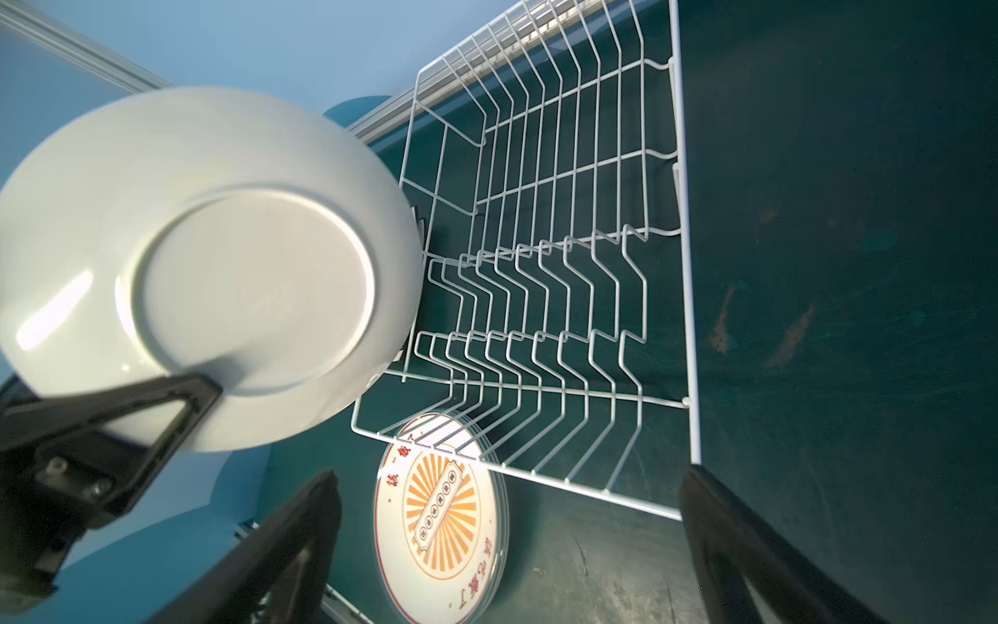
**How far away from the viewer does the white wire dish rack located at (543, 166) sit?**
Approx. 441 mm

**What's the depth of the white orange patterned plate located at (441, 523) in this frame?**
Approx. 389 mm

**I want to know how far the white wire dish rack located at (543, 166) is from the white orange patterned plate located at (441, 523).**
Approx. 411 mm

